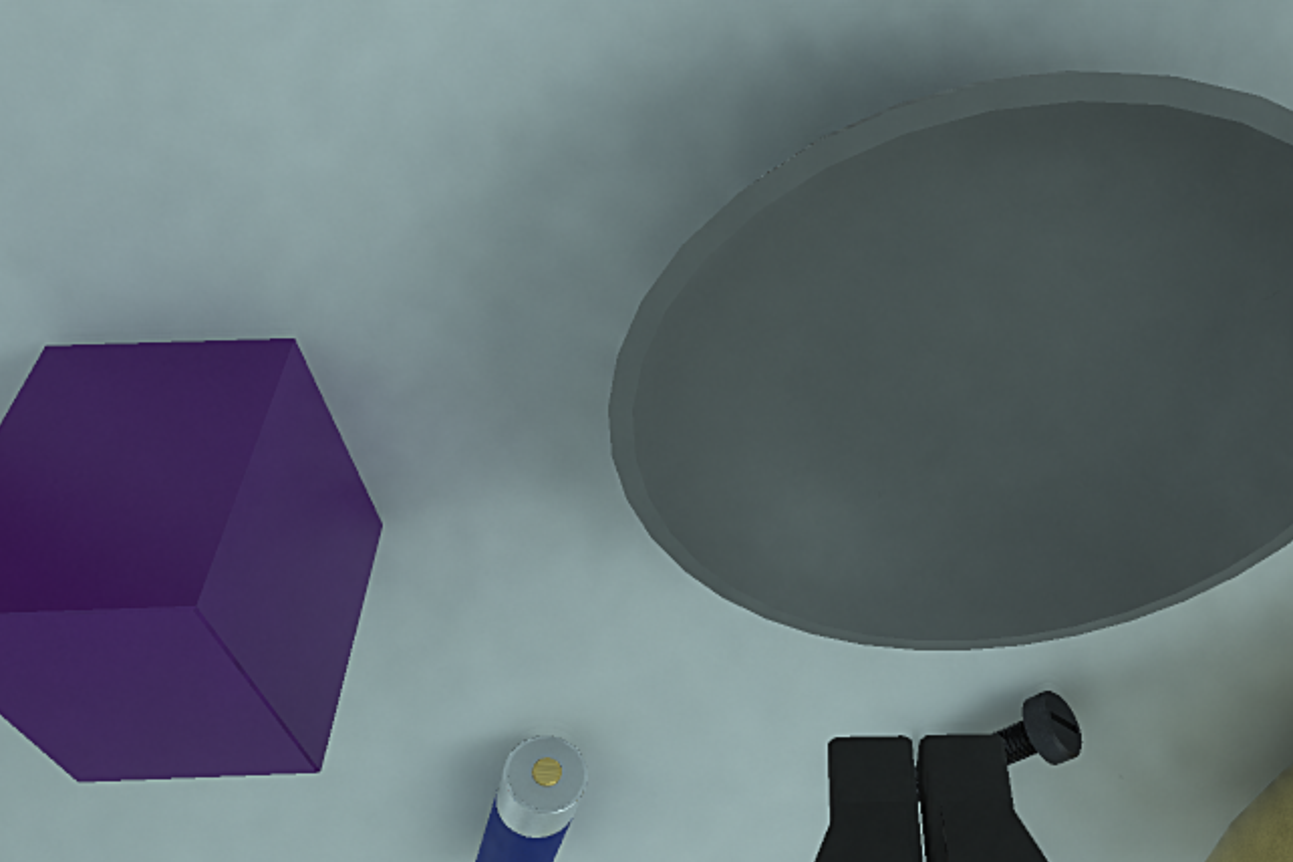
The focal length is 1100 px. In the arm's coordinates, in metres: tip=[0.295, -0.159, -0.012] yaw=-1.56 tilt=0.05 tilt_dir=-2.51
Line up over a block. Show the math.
Block: at (162, 562)
Where the gripper would land: (874, 423)
Error right in the image ≈ -0.088 m
Error up in the image ≈ 0.018 m, after correcting for the viewing angle (in raw pixels, the point is below the landing spot)
Image right, in the arm's axes = (cos(yaw), sin(yaw)) = (cos(-1.56), sin(-1.56)) = (0.011, -1.000)
Image up, in the arm's axes = (-sin(yaw), cos(yaw)) = (1.000, 0.011)
Move = error right × image right + error up × image up = -0.088 × (0.011, -1.000) + 0.018 × (1.000, 0.011) = (0.017, 0.088) m
New position = tip + move = (0.295, -0.159) + (0.017, 0.088) = (0.312, -0.071) m
Length of the move = √(0.017² + 0.088²) = 0.090 m
Lined up before the move (within 0.02 m)? 0.090 ≥ 0.02, so no
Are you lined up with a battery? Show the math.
Battery: at (528, 822)
Where the gripper would land: (874, 423)
Error right in the image ≈ -0.072 m
Error up in the image ≈ -0.108 m
Image right, in the arm's axes = (cos(yaw), sin(yaw)) = (cos(-1.56), sin(-1.56)) = (0.011, -1.000)
Image up, in the arm's axes = (-sin(yaw), cos(yaw)) = (1.000, 0.011)
Move = error right × image right + error up × image up = -0.072 × (0.011, -1.000) + (-0.108) × (1.000, 0.011) = (-0.109, 0.071) m
New position = tip + move = (0.295, -0.159) + (-0.109, 0.071) = (0.186, -0.088) m
Length of the move = √((-0.109)² + 0.071²) = 0.130 m
Lined up (within 0.02 m)? 0.130 ≥ 0.02, so no
